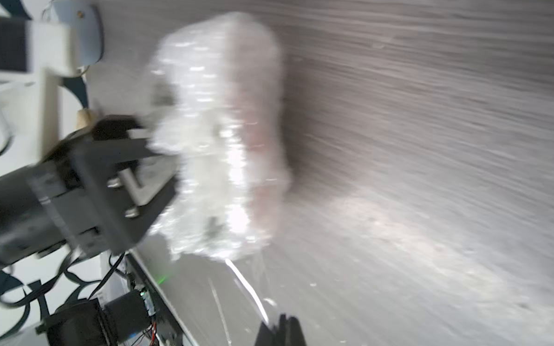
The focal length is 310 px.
From the look of it, the spot at pixel x=8, y=76 is 0.200 m from the camera.
The segment joining the spot at pixel x=73, y=339 and the spot at pixel x=473, y=8 has a length of 0.551 m.
The distance between the lens and the spot at pixel x=538, y=257 is 0.128 m.
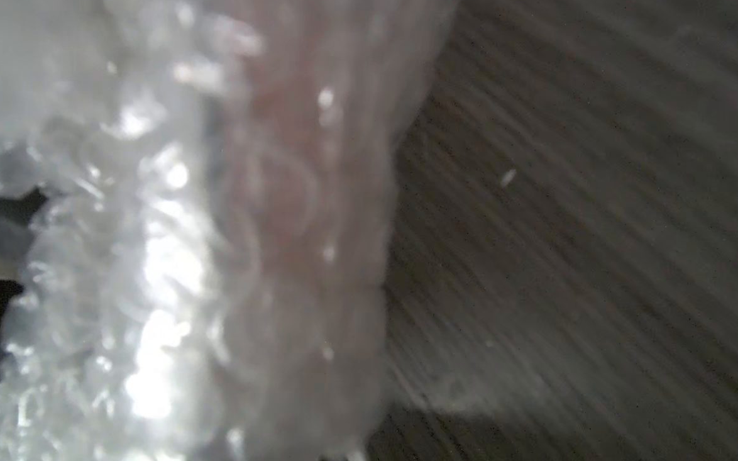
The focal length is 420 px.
From the look of it, the spot at pixel x=605, y=182 is 0.070 m from the camera.
The segment joining the spot at pixel x=575, y=16 and the spot at pixel x=528, y=340 has a length of 0.048 m.
The distance between the lens and the spot at pixel x=497, y=348 is 0.082 m.
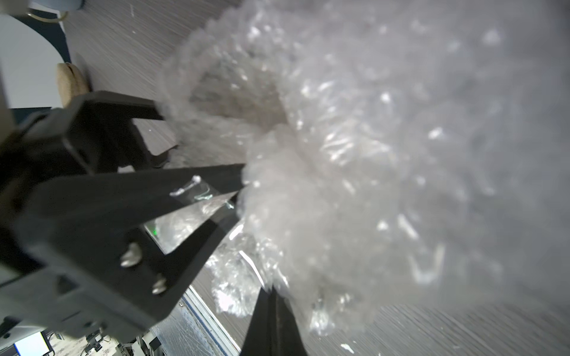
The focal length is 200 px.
From the look of it, the spot at pixel x=136, y=323 is 0.078 m from the camera.
The segment joining the spot at pixel x=116, y=254 and the spot at pixel x=144, y=156 has a length of 0.089 m.
The distance between the lens and the spot at pixel x=223, y=322 is 0.316 m.
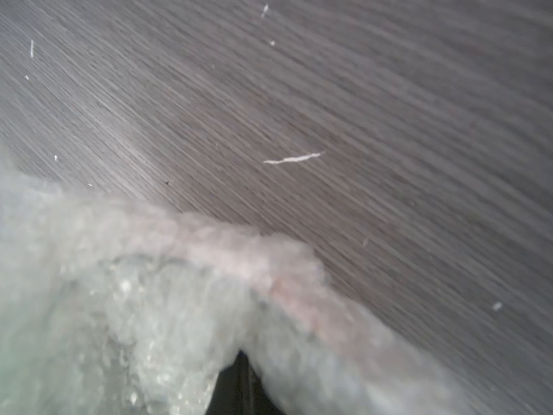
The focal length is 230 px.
From the look of it, the spot at pixel x=194, y=65 is 0.100 m from the camera.
The segment joining the spot at pixel x=519, y=101 and the spot at pixel x=250, y=129 has a length of 0.084 m.
The distance between the lens and the spot at pixel x=250, y=129 is 0.098 m.
